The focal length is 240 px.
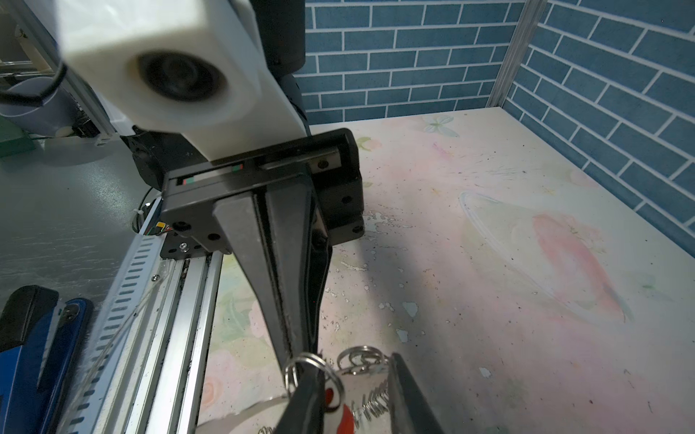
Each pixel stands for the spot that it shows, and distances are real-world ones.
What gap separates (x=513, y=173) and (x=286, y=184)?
21.09 inches

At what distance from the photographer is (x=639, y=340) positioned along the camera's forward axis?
0.979ft

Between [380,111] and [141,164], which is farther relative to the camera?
[380,111]

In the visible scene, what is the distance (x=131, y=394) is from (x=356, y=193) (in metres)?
0.321

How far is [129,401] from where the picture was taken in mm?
254

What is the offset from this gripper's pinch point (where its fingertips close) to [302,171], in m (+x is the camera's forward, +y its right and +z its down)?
(0.028, -0.025, -0.076)

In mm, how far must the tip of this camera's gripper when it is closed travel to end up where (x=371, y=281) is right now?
250

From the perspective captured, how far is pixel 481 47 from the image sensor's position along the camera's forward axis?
24.67 inches

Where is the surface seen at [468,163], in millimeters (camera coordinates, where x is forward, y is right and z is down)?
(522, 251, -123)

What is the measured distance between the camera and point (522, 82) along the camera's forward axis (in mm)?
646

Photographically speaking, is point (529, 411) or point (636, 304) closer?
point (529, 411)

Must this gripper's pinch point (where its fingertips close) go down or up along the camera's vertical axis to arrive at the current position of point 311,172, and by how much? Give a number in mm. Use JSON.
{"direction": "up", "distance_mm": 78}

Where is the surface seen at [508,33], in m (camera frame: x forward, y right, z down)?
(0.614, 0.396, -0.452)

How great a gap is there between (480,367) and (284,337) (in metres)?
0.268

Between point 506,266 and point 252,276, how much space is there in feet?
1.226

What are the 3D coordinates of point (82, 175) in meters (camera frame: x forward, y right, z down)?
(0.481, -0.530, -0.091)

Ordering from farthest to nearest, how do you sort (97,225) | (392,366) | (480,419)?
(97,225) → (480,419) → (392,366)

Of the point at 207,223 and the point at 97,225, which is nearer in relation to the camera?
the point at 207,223

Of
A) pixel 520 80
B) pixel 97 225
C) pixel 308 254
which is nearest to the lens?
pixel 308 254

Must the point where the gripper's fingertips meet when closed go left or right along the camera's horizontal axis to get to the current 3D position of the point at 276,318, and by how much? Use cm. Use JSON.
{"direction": "left", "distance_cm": 3.2}

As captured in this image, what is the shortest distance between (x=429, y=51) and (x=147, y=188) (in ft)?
2.258

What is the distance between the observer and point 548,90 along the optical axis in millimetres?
584

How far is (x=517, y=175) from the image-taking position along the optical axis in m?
0.498

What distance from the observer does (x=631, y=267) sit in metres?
0.365

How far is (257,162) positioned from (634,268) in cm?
53.6

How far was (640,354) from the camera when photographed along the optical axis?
288 mm

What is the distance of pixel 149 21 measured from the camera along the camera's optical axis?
5.0cm
